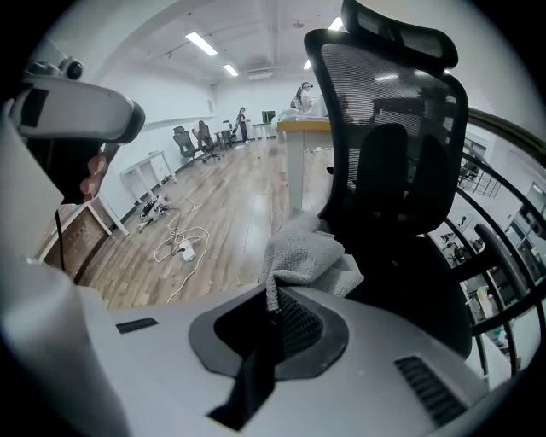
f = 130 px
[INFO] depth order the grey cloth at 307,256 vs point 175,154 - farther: point 175,154
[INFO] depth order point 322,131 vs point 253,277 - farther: point 253,277
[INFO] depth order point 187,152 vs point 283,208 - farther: point 187,152
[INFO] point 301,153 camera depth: 34.8 cm
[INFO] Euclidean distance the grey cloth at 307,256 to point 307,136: 33.2 cm
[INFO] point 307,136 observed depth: 30.6 cm
